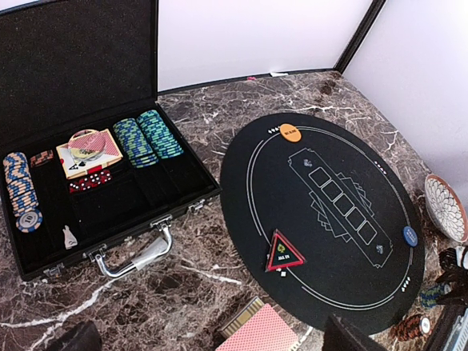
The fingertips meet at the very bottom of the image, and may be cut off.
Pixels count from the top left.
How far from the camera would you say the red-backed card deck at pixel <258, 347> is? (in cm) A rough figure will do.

Approx. 28 centimetres

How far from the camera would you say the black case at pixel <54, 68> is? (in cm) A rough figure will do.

Approx. 33 centimetres

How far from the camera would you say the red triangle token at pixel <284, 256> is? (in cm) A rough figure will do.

Approx. 39 centimetres

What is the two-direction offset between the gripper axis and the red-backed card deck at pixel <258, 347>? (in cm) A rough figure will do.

Right 6 centimetres; down 19 centimetres

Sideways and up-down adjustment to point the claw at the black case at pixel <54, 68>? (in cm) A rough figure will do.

Left 22 centimetres; up 12 centimetres

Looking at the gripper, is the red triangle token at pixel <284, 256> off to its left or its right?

Right

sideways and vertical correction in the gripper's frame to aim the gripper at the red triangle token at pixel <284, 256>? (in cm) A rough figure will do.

Right 11 centimetres; down 16 centimetres

